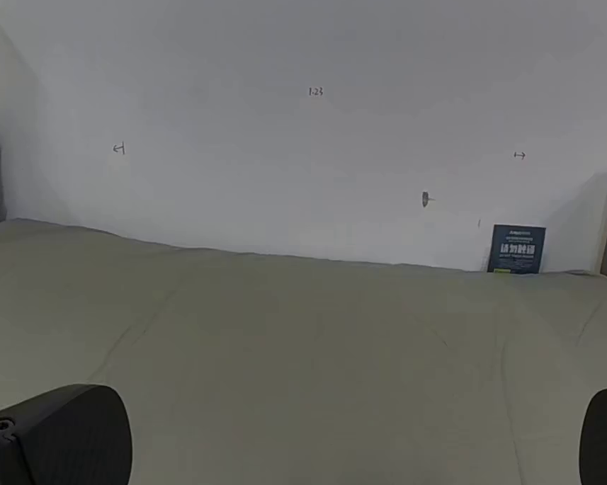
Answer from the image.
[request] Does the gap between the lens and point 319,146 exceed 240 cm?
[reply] No.
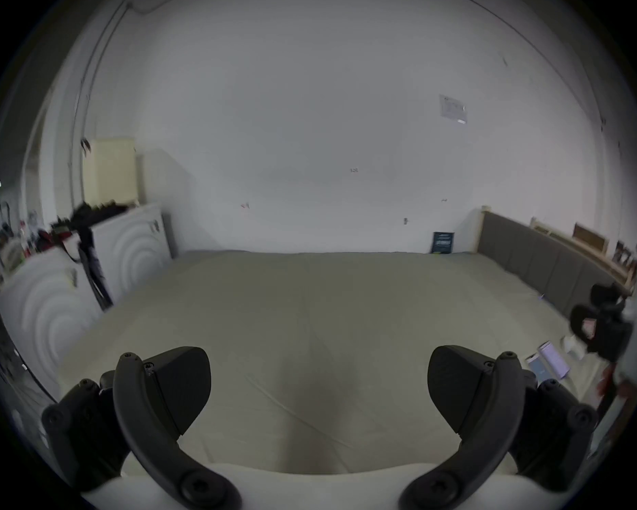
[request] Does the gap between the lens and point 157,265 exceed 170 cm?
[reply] No.
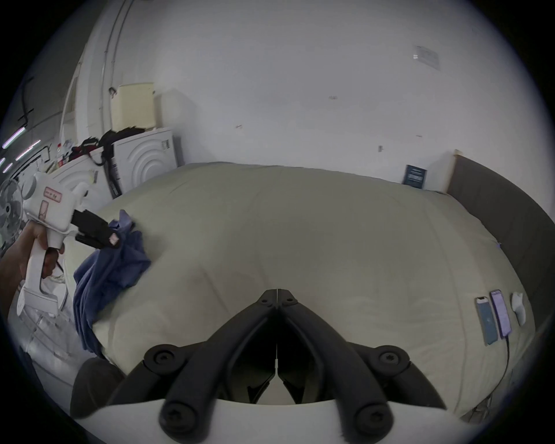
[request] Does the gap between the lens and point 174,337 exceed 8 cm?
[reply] Yes.
